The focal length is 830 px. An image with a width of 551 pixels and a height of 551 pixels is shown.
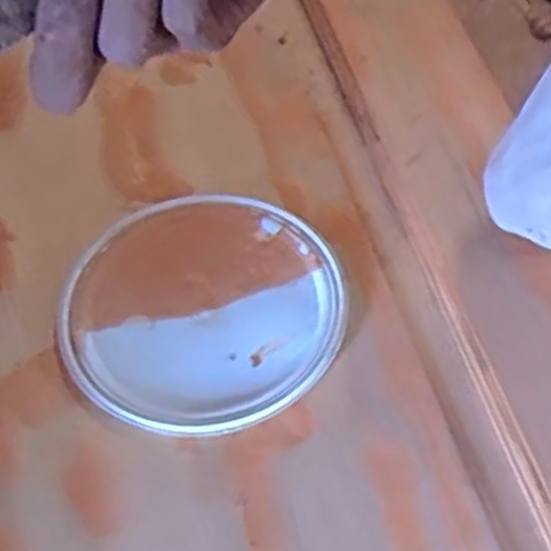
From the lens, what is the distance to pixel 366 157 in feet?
2.035

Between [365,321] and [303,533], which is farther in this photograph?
[365,321]

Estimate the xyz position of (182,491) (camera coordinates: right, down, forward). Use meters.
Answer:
(-0.053, 0.124, 0.473)

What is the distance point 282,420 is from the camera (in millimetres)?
494

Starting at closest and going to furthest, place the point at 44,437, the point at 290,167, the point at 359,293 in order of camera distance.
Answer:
the point at 44,437 < the point at 359,293 < the point at 290,167

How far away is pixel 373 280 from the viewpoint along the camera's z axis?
1.814ft

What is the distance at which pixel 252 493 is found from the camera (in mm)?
468

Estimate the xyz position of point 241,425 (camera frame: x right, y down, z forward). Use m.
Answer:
(-0.020, 0.089, 0.491)

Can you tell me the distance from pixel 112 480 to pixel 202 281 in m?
0.146

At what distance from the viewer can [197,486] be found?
474 mm

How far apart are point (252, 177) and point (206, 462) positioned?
231 mm

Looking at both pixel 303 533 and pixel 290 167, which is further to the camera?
pixel 290 167

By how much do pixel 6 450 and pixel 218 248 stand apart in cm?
18.5

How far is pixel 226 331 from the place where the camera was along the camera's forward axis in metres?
0.532

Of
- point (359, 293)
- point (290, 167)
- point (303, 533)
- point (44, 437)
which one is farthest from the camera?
point (290, 167)

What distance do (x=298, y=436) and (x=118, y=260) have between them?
17.2 centimetres

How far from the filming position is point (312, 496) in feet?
1.531

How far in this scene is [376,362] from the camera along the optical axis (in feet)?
1.690

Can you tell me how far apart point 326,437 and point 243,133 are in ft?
0.841

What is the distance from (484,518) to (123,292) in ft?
0.875

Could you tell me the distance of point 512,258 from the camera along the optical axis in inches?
21.31

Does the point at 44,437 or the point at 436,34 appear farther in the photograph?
the point at 436,34

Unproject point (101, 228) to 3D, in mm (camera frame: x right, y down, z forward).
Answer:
(-120, -31, 597)
